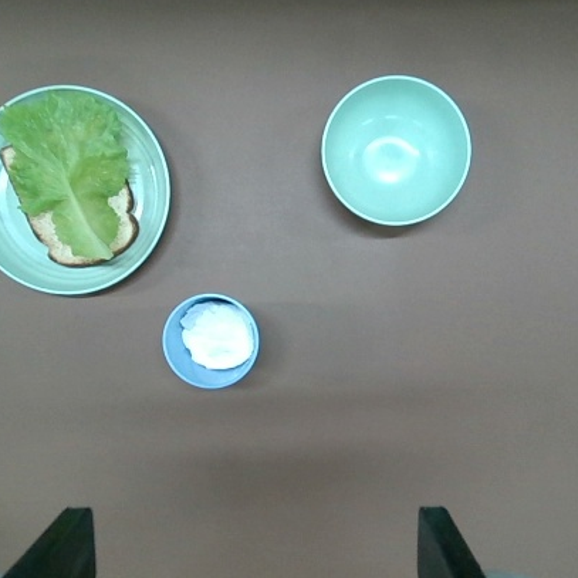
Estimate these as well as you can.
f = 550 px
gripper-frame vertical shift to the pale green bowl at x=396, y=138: up 0.197 meters
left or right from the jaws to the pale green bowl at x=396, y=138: right
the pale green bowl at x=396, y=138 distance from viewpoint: 0.533 meters
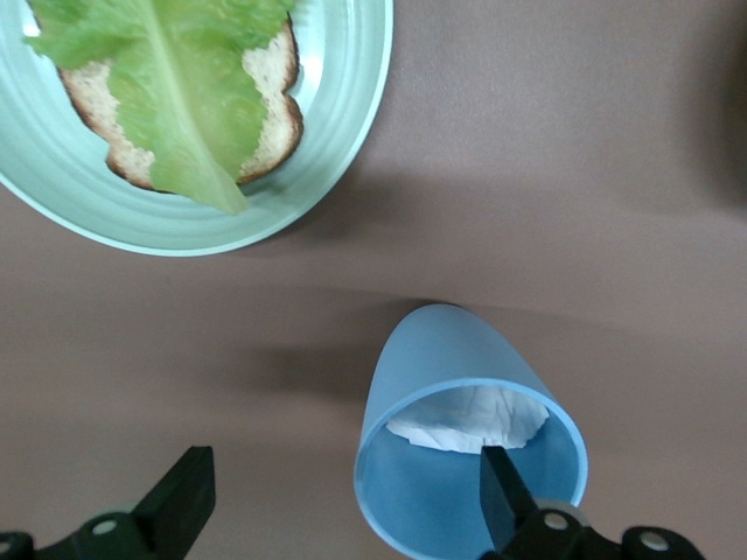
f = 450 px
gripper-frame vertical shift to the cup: down 0.028 meters
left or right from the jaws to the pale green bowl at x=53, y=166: left
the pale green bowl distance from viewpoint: 0.210 meters
